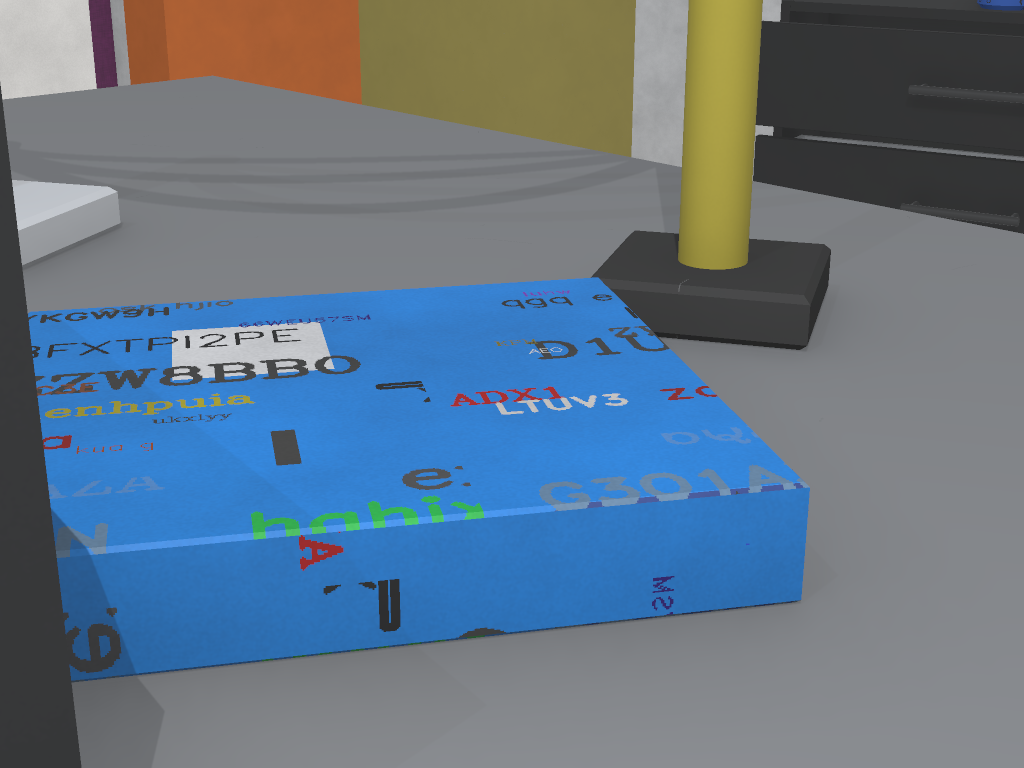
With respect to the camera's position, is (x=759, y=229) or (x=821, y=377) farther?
(x=759, y=229)

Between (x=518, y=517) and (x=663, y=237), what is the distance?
0.213 meters

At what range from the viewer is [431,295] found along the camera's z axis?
348 mm

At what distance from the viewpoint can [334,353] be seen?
0.307m

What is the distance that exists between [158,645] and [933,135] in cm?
170.1

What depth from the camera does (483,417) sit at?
0.273 m

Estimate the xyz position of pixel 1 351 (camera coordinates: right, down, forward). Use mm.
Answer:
(-50, -3, 142)

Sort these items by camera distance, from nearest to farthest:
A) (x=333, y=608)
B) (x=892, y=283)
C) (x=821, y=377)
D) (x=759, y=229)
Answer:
(x=333, y=608) < (x=821, y=377) < (x=892, y=283) < (x=759, y=229)

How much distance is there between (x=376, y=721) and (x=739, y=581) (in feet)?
0.224

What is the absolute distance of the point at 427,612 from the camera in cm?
23.7

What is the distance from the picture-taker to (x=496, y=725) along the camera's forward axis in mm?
217

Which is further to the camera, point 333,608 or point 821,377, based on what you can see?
point 821,377

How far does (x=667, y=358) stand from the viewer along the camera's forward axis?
0.999 feet

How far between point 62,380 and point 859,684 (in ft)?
0.541

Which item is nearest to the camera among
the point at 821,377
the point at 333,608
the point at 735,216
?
the point at 333,608

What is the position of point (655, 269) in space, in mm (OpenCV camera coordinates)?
(39, -31, 399)

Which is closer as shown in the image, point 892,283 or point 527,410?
point 527,410

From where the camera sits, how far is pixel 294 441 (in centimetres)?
26.2

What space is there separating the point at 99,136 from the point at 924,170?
136.2 centimetres

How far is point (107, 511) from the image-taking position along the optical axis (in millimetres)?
234

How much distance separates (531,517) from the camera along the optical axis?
0.772ft

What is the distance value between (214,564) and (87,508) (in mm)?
25

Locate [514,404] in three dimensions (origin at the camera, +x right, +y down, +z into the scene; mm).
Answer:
(0, 4, 279)
